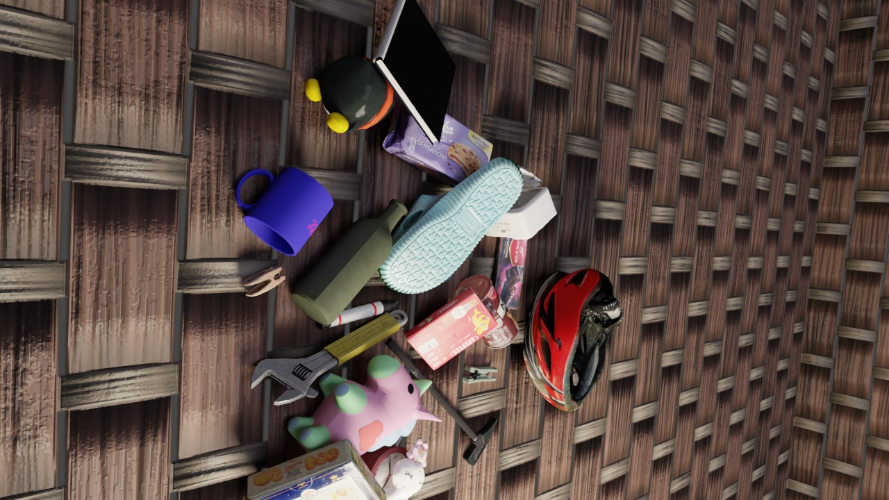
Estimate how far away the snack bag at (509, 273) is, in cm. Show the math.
Edges: (514, 239), (506, 308)
Real size ~ 12.8 cm
Size in pixels = sqrt((514 - 506)**2 + (308 - 239)**2) = 69 px
Focal length ~ 640 px
Depth = focal length * real size / size in pixels = 640 * 12.8 / 69 = 118.7 cm
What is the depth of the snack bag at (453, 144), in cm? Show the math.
Edges: (393, 111), (490, 159)
Real size ~ 16.9 cm
Size in pixels = sqrt((490 - 393)**2 + (159 - 111)**2) = 108 px
Depth = focal length * real size / size in pixels = 640 * 16.9 / 108 = 100.1 cm
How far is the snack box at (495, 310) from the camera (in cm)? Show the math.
Edges: (465, 278), (509, 345)
Real size ~ 13.8 cm
Size in pixels = sqrt((509 - 465)**2 + (345 - 278)**2) = 80 px
Depth = focal length * real size / size in pixels = 640 * 13.8 / 80 = 110.4 cm
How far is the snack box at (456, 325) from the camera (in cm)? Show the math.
Edges: (416, 352), (484, 304)
Real size ~ 13.5 cm
Size in pixels = sqrt((484 - 416)**2 + (352 - 304)**2) = 83 px
Depth = focal length * real size / size in pixels = 640 * 13.5 / 83 = 104.1 cm
